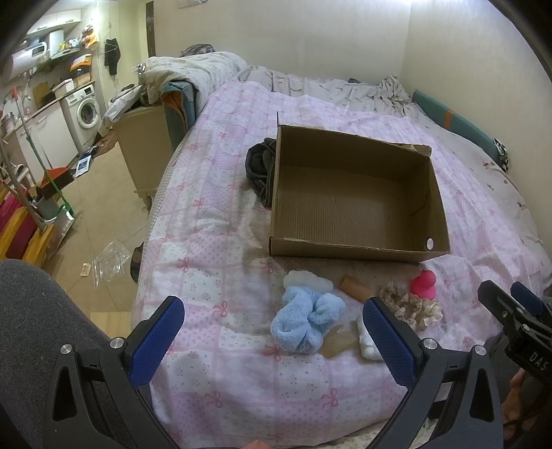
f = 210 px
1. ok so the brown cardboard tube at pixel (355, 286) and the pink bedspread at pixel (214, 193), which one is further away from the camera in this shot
the pink bedspread
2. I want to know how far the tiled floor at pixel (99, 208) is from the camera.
approx. 110 centimetres
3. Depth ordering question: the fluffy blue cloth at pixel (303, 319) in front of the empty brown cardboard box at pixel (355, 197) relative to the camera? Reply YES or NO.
YES
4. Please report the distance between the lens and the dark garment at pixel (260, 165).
approx. 41 centimetres
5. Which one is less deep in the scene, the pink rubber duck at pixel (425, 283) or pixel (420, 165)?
the pink rubber duck at pixel (425, 283)
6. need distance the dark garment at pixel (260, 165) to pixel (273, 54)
approx. 151 centimetres
